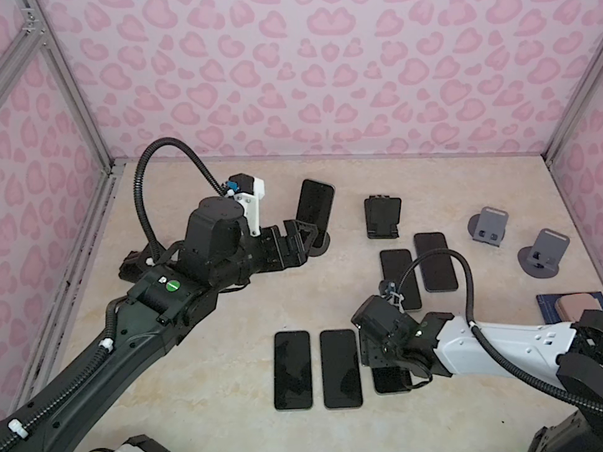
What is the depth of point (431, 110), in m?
1.162
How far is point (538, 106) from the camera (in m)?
1.150
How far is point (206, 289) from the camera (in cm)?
54.7
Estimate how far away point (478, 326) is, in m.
0.587
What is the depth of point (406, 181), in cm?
119.4
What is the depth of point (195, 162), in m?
0.635
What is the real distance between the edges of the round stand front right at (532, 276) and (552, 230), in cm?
11.0
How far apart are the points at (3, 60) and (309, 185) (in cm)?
61.2
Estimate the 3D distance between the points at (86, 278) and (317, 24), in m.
0.740
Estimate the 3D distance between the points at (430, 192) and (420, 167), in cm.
8.4
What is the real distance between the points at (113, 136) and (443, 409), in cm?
98.2
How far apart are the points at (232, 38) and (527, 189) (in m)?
0.813
